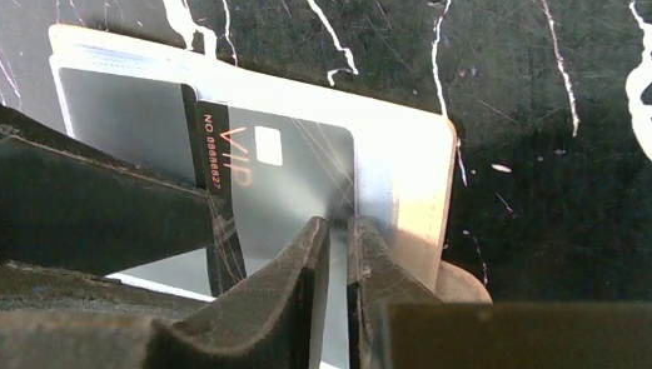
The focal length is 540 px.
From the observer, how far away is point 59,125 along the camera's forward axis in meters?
0.247

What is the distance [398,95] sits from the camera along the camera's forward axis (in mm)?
131

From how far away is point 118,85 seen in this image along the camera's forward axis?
18.9 cm

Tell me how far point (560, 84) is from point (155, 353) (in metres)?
0.095

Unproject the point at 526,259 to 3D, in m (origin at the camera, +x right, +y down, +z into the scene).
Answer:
(0.048, 0.018, 0.128)

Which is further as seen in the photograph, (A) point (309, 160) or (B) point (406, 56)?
(A) point (309, 160)

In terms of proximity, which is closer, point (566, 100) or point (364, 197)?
point (566, 100)

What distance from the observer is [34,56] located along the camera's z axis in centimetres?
23.6

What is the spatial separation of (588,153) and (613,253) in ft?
0.077

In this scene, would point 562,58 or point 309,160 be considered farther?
point 309,160

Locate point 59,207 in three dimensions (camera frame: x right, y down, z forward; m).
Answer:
(-0.081, 0.007, 0.172)

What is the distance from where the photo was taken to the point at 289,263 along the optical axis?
107 mm

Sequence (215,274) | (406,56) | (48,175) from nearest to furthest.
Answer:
(406,56), (48,175), (215,274)

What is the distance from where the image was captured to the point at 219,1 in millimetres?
155

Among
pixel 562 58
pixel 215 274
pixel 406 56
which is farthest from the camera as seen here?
pixel 215 274

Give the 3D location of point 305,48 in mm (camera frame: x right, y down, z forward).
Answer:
(-5, -36, 143)

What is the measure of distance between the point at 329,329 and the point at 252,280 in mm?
86

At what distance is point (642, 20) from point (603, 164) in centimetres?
3.0

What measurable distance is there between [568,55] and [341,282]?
0.095 meters

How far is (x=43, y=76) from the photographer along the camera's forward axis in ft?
0.779

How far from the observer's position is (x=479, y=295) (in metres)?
0.140

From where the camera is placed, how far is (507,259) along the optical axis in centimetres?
13.2
